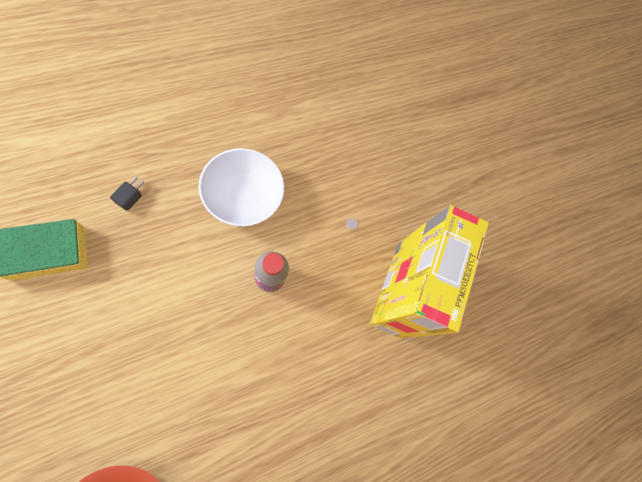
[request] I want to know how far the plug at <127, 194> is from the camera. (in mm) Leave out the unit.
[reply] 639
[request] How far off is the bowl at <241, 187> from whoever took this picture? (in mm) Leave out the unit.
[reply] 698
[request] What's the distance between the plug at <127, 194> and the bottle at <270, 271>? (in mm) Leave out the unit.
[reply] 285
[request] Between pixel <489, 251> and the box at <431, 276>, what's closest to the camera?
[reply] box at <431, 276>
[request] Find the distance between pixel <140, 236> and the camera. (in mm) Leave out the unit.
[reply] 651
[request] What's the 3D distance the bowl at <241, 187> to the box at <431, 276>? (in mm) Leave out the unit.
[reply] 374
